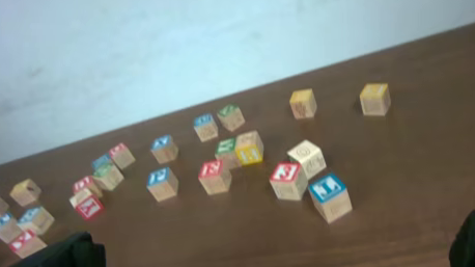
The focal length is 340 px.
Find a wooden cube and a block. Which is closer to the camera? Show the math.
Wooden cube: pixel (375, 99), depth ≈ 44.9 cm
Block: pixel (330, 195), depth ≈ 33.2 cm
Compare the depths: 33.2 < 44.9
Answer: block
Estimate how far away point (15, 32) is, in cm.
62.9
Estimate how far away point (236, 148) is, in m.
0.462
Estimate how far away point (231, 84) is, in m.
0.669
